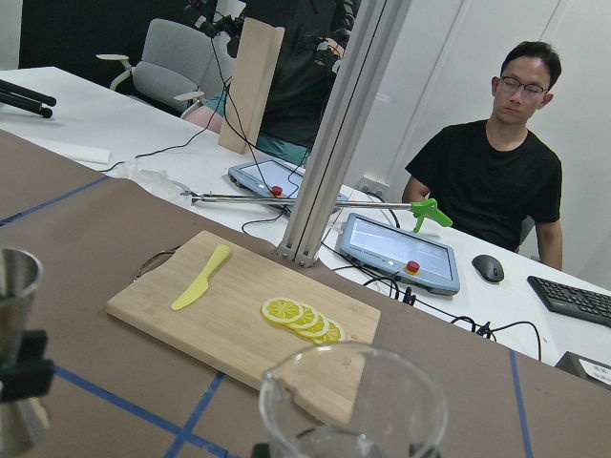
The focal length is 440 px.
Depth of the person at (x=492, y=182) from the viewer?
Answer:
That's 1.604 m.
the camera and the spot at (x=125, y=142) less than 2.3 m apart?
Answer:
Yes.
